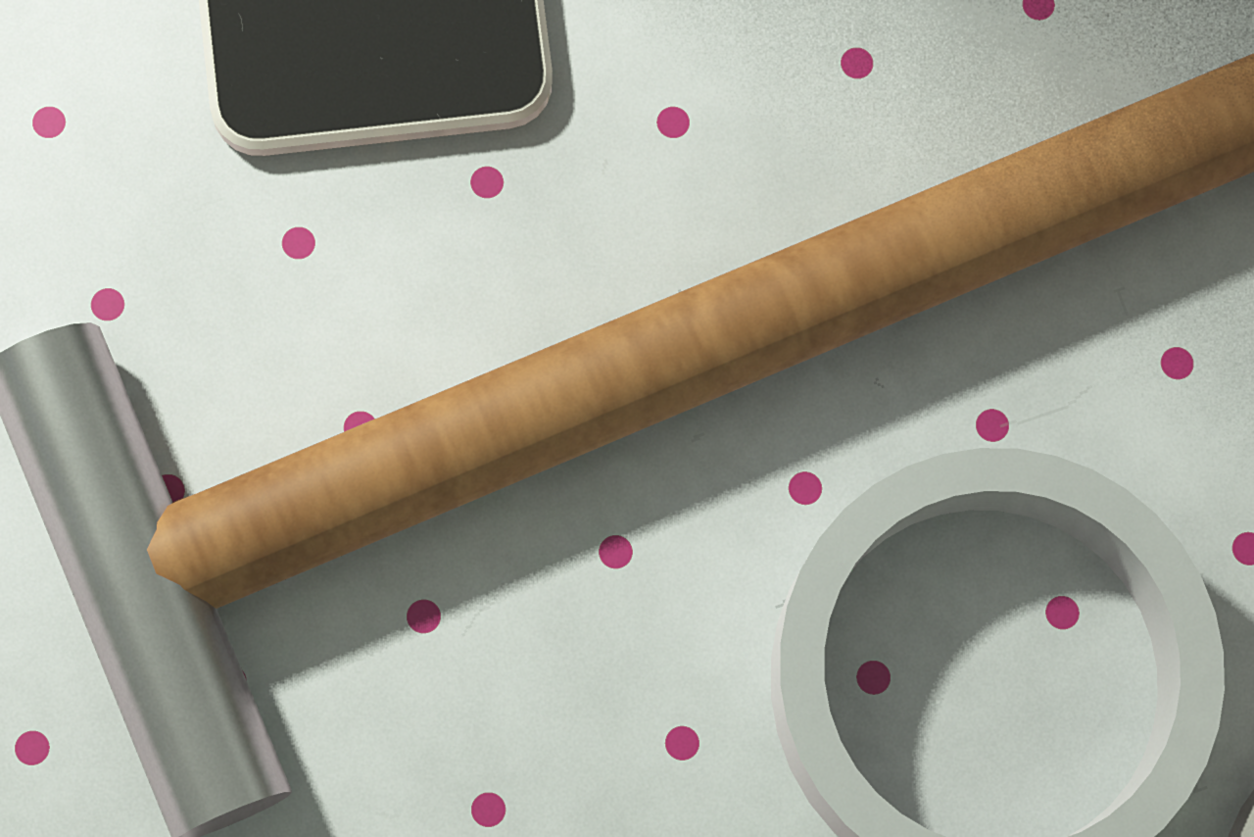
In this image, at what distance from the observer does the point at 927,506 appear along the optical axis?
0.672 meters

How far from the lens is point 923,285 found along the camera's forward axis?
68.2 cm

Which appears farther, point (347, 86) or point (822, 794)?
point (347, 86)

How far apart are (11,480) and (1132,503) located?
0.244m

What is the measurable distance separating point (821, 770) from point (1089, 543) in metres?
0.083

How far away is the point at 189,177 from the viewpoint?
70.3cm

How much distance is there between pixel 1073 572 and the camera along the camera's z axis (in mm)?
693

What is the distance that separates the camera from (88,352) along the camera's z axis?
67.2cm

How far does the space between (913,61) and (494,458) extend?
0.452 ft

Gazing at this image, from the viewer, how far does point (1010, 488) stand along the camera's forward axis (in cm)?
67.1

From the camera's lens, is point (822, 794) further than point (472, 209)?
No

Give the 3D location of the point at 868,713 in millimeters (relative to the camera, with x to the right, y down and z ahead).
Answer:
(53, 64, 685)

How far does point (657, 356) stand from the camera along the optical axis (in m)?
0.673

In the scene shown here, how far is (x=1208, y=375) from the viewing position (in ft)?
2.306

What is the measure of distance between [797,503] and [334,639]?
106 millimetres

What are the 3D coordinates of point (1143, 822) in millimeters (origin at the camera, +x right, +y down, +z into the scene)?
(109, 85, 658)

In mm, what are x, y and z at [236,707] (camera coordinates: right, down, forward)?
(-82, 61, 658)

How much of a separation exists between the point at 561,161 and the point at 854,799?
160 mm

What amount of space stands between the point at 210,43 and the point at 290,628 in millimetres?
132

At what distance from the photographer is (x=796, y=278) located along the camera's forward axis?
2.223 ft
